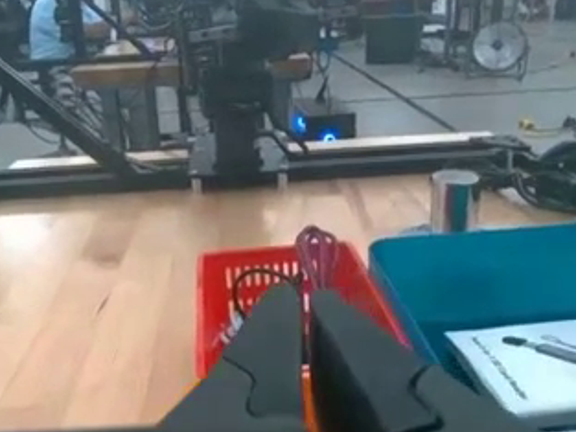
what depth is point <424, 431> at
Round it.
6 cm.

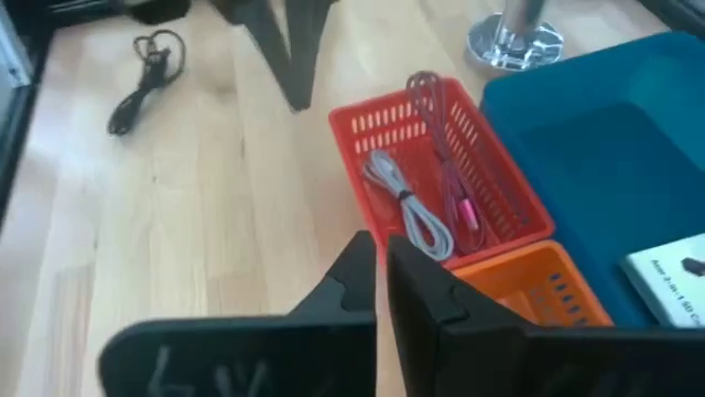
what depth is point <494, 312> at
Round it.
6 cm.

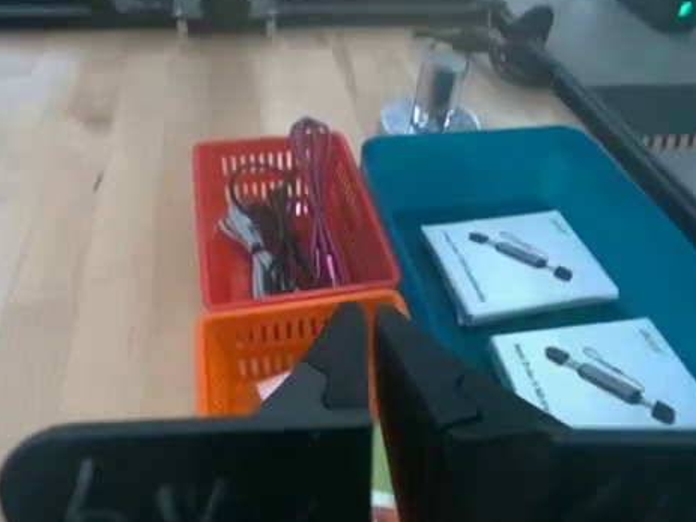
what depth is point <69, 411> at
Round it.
27 cm.

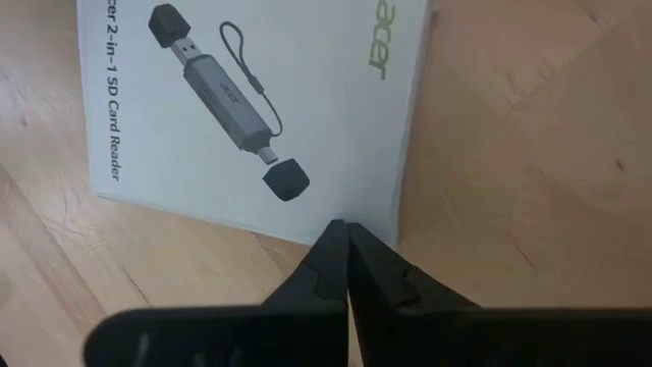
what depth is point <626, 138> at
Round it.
8 cm.

